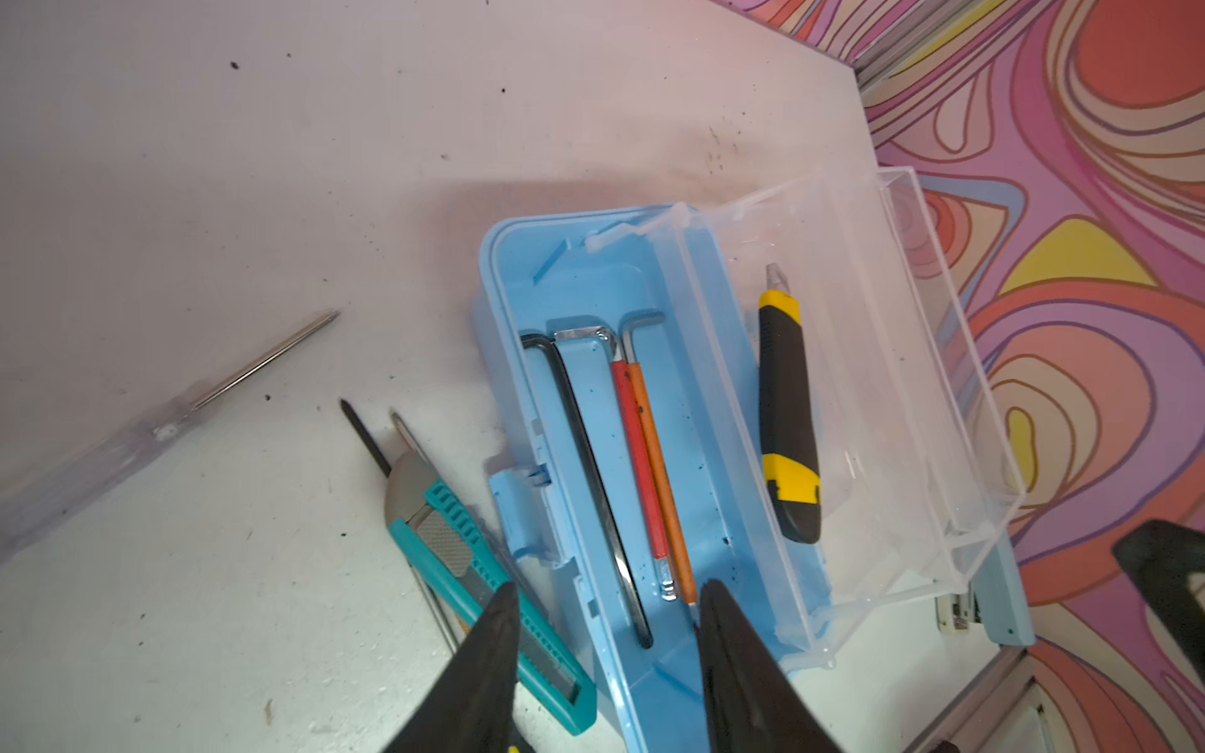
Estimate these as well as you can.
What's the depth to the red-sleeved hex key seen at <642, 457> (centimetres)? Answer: The depth is 28.8 cm.
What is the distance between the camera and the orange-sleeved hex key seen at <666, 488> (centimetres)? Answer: Estimated at 29.1 cm.
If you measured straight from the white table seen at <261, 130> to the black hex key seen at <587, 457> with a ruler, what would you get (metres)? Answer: Straight line: 0.248 m.
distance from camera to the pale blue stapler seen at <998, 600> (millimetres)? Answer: The camera is 403 mm from the pale blue stapler seen at <998, 600>.
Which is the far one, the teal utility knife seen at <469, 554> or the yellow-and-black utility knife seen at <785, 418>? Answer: The yellow-and-black utility knife is further.
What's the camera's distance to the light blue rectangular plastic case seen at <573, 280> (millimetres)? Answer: It's roughly 297 mm from the lens.
